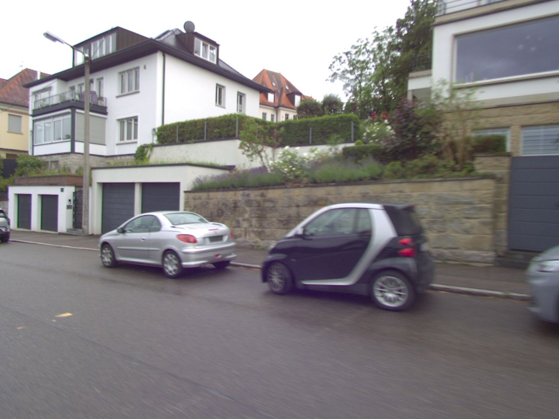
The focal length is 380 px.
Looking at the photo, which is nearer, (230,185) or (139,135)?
(230,185)

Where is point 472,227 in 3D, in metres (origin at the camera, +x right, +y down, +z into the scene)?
(4.20, 0.37, 8.75)

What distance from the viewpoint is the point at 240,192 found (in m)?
12.4

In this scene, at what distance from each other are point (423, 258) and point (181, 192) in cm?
1048

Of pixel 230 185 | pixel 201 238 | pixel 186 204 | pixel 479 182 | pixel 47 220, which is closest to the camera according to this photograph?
pixel 201 238

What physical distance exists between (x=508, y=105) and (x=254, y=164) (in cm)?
966

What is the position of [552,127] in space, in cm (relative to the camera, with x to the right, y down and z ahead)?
(821, -241, 1223)

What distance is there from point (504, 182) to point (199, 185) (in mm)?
9064

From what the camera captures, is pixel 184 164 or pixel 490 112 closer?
pixel 490 112

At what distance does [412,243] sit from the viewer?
5.46 m

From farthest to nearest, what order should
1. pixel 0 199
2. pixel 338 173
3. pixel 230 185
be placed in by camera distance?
pixel 0 199 → pixel 230 185 → pixel 338 173

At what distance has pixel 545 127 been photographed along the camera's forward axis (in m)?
12.3

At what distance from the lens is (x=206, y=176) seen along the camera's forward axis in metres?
14.8

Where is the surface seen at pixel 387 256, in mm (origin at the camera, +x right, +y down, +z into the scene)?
(1517, 643, 5592)

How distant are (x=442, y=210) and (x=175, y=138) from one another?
13.9m

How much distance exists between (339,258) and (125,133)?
23449 millimetres

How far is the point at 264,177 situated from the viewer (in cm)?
1201

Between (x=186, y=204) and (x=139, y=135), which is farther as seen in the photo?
(x=139, y=135)

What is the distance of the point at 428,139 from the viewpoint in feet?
37.4

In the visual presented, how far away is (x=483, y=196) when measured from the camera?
869cm

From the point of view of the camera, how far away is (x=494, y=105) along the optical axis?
510 inches

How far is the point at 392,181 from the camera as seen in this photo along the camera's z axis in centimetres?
971

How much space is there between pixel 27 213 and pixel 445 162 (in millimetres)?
22468
